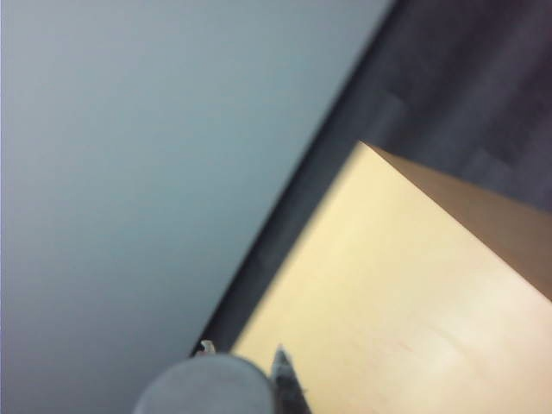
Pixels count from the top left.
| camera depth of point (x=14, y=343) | 63 in |
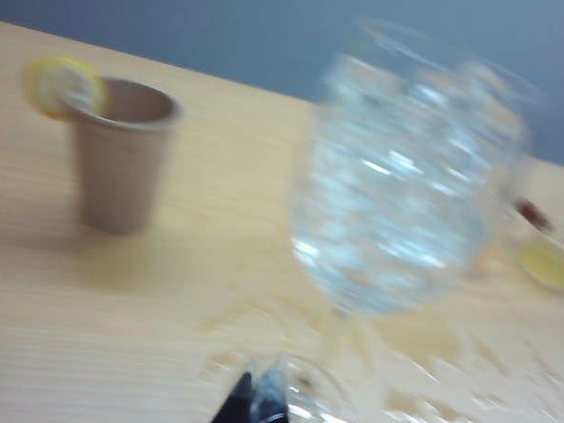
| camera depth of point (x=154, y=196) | 13 in |
